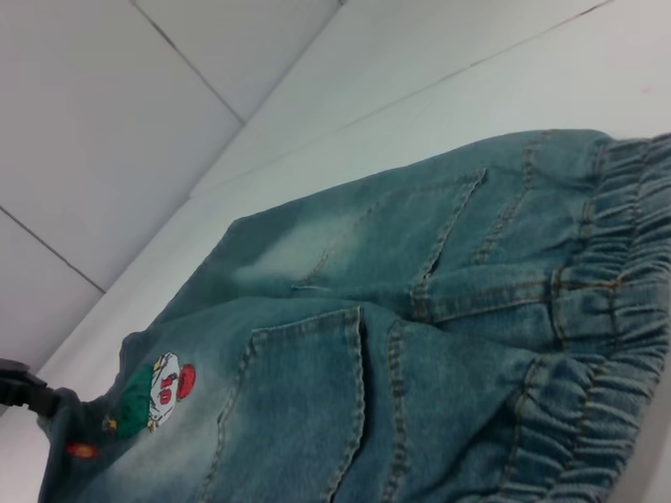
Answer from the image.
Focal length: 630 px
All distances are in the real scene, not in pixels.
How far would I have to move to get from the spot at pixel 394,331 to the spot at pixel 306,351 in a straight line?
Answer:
Roughly 7.1 centimeters
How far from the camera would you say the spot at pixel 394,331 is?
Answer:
Roughly 28.2 centimeters
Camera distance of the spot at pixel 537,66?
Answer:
Roughly 48.0 centimeters
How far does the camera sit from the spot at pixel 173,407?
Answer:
Roughly 44.7 centimeters
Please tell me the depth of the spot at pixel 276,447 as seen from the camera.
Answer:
Roughly 32.4 centimeters
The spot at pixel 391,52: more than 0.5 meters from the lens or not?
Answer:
Yes
